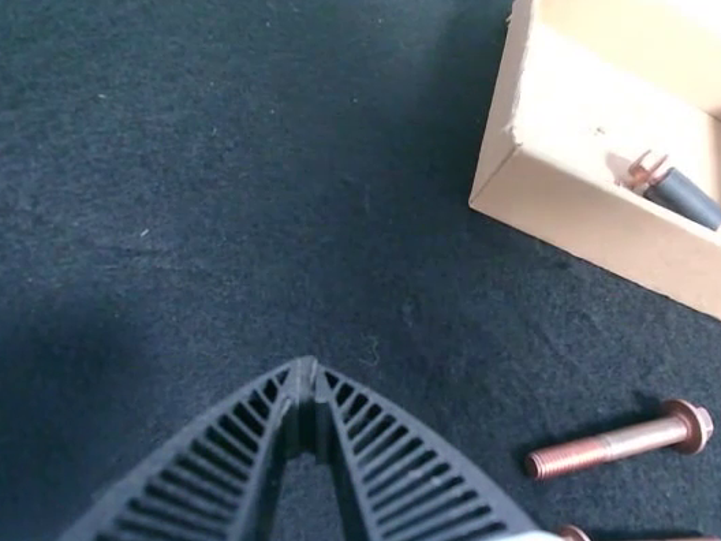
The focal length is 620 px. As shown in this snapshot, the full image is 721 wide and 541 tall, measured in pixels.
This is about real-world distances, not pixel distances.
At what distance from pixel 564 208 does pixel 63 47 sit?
218mm

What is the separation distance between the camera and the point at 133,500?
0.09 m

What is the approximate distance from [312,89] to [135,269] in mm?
121

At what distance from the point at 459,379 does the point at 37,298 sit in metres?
0.15

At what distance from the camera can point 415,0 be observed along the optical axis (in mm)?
343

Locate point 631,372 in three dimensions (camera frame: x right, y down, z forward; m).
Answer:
(0.110, 0.041, 0.247)

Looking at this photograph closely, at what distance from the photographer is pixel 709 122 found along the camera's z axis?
1.235ft

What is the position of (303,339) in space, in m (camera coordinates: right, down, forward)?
(-0.020, 0.024, 0.218)

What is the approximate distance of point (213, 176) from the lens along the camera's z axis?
0.811 ft

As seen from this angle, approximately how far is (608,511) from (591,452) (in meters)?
0.02

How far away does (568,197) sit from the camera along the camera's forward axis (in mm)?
252

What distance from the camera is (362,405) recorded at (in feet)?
0.38

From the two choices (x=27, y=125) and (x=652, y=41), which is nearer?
(x=27, y=125)

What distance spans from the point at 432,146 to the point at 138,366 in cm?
16.3

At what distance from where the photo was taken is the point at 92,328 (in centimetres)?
20.3

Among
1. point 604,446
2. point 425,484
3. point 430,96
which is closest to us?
point 425,484

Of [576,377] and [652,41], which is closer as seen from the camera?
[576,377]

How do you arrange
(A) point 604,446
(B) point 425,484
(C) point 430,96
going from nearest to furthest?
1. (B) point 425,484
2. (A) point 604,446
3. (C) point 430,96

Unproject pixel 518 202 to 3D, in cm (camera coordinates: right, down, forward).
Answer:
(6.7, -2.9, 26.1)

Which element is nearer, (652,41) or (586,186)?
(586,186)

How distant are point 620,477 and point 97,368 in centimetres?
18.7

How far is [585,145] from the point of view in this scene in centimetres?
32.8

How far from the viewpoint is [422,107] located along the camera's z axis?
0.30 meters
